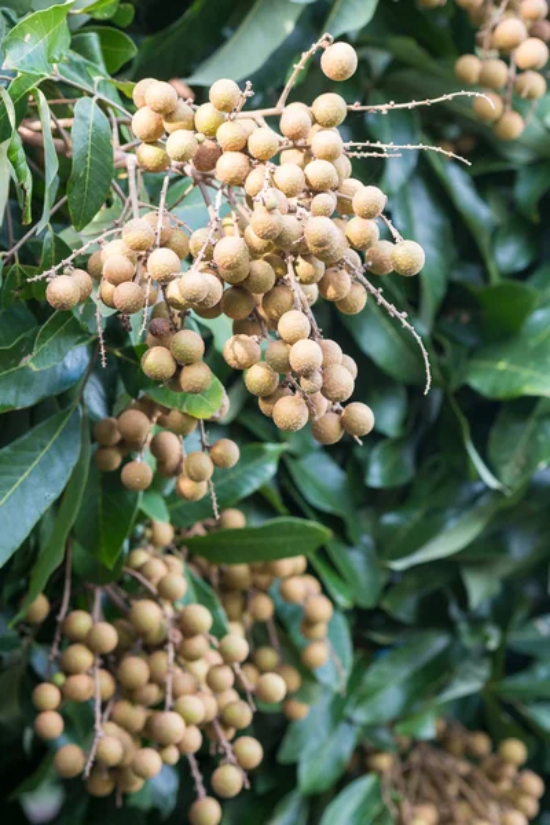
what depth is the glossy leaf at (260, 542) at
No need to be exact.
I'd estimate 115 cm.
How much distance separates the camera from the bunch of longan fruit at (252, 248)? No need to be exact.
It's about 85 cm away.
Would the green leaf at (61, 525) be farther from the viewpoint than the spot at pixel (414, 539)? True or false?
False.
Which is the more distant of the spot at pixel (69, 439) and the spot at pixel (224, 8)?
The spot at pixel (224, 8) is further away.
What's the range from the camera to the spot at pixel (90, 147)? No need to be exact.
93 cm, roughly.
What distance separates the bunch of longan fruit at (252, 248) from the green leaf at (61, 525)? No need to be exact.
Around 26 cm, point to point.
